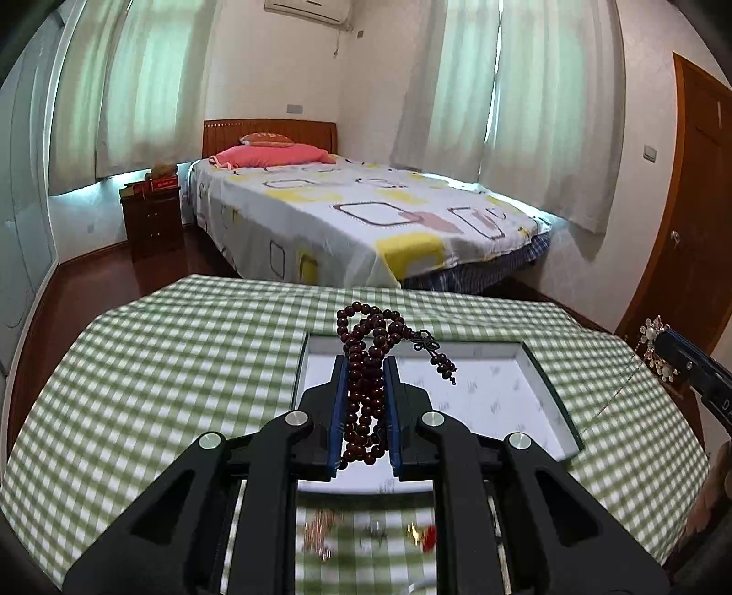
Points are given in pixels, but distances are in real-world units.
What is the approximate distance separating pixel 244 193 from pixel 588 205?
5.786 ft

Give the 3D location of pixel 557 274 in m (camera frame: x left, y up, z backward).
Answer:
(-1.226, 0.136, -1.506)

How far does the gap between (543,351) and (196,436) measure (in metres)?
0.545

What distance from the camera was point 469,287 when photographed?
0.937m

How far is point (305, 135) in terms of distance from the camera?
2.377m

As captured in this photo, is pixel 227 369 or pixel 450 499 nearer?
pixel 450 499

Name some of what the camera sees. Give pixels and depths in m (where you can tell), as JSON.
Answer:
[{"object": "dark red bead bracelet", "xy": [366, 366]}, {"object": "pink chain", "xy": [320, 531]}, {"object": "shallow white box", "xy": [512, 389], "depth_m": 0.350}]

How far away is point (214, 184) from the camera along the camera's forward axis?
4.263 feet

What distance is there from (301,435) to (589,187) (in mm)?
1784

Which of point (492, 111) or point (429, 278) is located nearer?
point (429, 278)

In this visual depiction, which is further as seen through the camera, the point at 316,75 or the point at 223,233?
the point at 316,75

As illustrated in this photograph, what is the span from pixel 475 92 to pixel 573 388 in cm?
187.0

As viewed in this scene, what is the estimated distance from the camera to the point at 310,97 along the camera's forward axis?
2244 millimetres

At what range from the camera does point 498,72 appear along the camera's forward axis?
1.268 meters

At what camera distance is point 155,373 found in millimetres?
293

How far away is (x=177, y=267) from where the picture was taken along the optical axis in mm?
1519

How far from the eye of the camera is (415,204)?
39.72 inches

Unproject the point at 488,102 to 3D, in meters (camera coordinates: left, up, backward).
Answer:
(-0.809, 1.284, -1.421)
